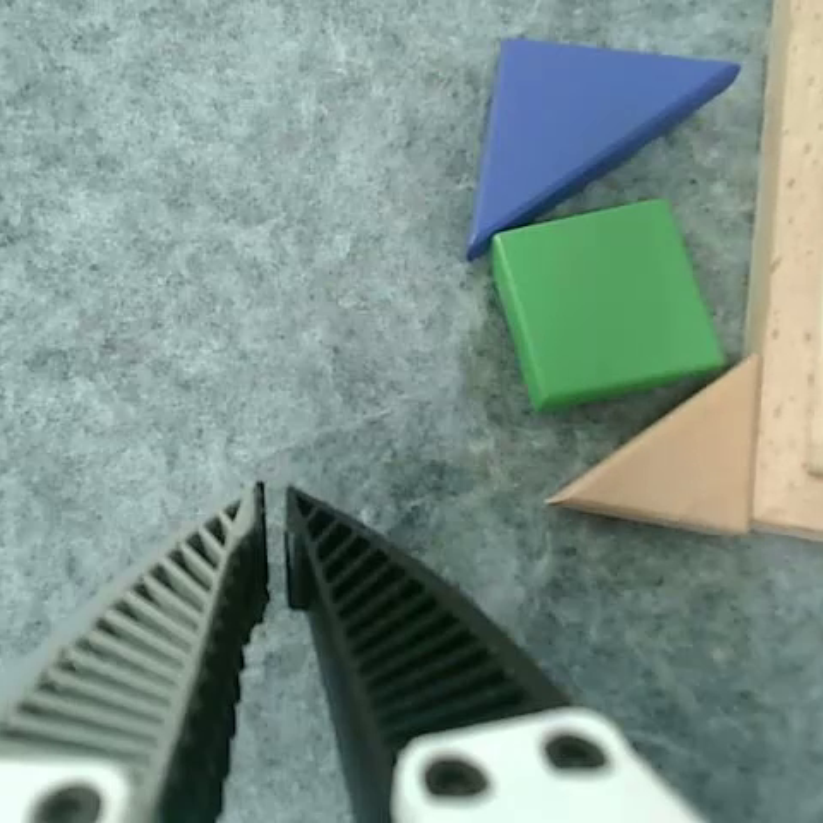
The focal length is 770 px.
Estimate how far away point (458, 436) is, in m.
0.152
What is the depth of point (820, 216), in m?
0.149
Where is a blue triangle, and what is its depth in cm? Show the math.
Position in the image: (582, 112)
Edge pixels: (521, 38), (610, 171)
Apparent size = sqrt((610 - 521)^2 + (171 - 38)^2) = 160 px
Physical size ≈ 3.3 cm
Distance = focal length * physical size / apparent size = 770 * 3.3 / 160 = 15.9 cm
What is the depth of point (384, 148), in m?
0.166
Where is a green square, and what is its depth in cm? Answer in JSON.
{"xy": [606, 300], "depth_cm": 14.6}
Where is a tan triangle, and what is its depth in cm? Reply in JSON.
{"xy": [684, 472], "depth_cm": 13.9}
